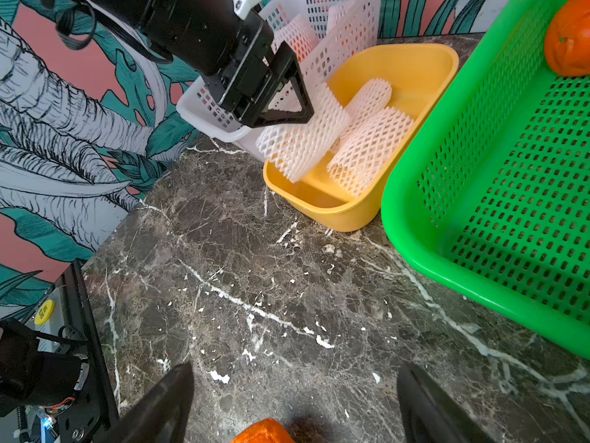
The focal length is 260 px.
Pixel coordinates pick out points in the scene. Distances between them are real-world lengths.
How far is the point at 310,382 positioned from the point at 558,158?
31.5 centimetres

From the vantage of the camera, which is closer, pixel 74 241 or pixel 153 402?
pixel 153 402

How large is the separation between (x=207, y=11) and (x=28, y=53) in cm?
50.3

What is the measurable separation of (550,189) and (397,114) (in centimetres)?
16.0

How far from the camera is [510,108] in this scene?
0.279m

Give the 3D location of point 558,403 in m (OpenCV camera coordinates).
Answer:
(0.185, 0.119, 0.176)

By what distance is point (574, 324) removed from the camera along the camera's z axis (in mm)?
123

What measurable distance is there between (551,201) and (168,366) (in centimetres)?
46.1

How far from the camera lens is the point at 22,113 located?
0.469 m

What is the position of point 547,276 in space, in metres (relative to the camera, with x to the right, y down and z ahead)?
(0.210, 0.042, 0.212)

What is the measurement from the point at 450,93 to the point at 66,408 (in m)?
0.608

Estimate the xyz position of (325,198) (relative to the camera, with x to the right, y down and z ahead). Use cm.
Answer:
(4.2, -2.9, 35.5)

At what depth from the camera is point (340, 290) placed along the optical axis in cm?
28.5

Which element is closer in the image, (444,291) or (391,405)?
(391,405)

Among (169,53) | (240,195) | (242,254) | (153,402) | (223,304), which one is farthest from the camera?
(240,195)

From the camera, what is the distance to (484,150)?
0.268 m

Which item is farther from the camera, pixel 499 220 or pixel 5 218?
pixel 5 218

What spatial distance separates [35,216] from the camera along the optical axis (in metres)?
0.534

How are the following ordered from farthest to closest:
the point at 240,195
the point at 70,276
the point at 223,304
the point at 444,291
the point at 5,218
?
the point at 70,276 → the point at 5,218 → the point at 240,195 → the point at 223,304 → the point at 444,291

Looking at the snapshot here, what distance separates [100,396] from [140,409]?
16.29 inches

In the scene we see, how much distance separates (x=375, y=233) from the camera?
0.301 meters

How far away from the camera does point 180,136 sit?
0.672 m

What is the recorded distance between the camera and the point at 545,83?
0.952 feet
